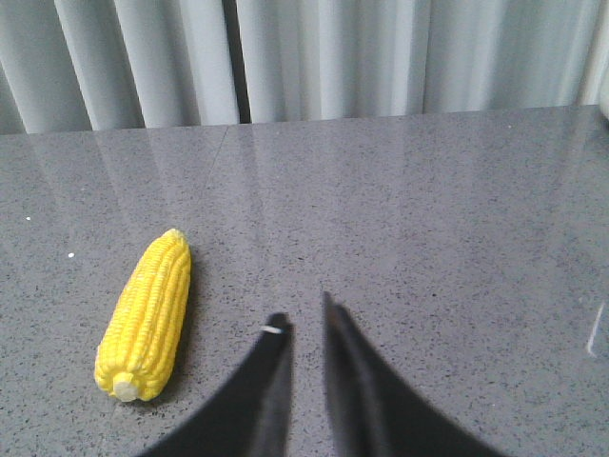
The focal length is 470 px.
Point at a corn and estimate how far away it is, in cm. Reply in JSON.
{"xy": [136, 349], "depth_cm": 30.4}
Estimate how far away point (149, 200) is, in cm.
55.9
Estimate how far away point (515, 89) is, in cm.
74.2
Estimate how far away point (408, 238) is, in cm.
46.3
